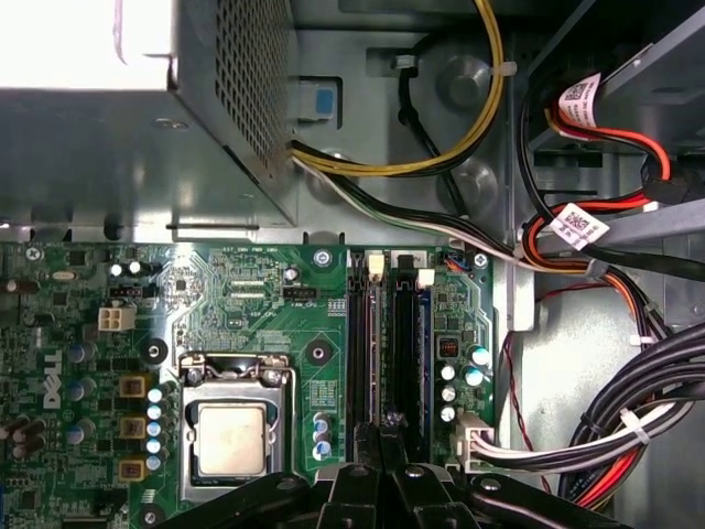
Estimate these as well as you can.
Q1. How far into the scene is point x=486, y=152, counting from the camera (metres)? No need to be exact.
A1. 0.21

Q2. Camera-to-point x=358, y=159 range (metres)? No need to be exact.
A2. 0.21

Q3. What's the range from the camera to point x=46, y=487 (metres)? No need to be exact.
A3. 0.20

